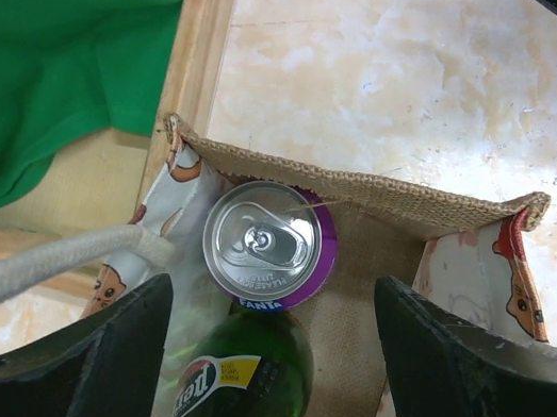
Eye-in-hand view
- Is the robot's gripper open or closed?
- The gripper is open, with a gap between its two dark fingers.
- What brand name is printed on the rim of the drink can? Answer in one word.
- Fanta
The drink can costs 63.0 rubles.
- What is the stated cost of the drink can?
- The drink can costs 63.0 rubles.
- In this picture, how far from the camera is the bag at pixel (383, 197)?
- That's 6.1 inches.
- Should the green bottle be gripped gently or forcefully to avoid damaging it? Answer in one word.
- Gently
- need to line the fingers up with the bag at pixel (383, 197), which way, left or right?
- Hmm, right.
